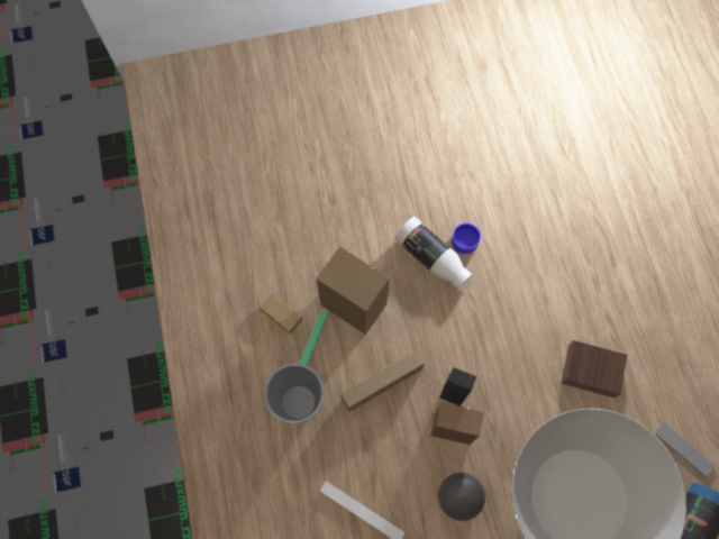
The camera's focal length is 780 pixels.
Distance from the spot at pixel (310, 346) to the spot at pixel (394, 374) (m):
0.132 meters
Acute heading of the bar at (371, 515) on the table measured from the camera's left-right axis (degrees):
32°
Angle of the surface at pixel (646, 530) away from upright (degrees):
26°
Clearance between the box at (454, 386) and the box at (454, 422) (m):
0.018 meters
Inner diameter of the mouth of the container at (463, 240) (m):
0.038 meters
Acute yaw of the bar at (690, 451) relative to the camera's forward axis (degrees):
47°
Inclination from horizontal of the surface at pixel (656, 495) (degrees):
65°
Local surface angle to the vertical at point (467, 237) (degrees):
89°
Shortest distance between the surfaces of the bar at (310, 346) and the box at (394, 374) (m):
0.068 meters
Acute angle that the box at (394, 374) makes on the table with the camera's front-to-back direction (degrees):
61°
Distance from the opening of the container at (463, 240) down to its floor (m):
0.019 meters
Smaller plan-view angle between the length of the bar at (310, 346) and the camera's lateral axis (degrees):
69°
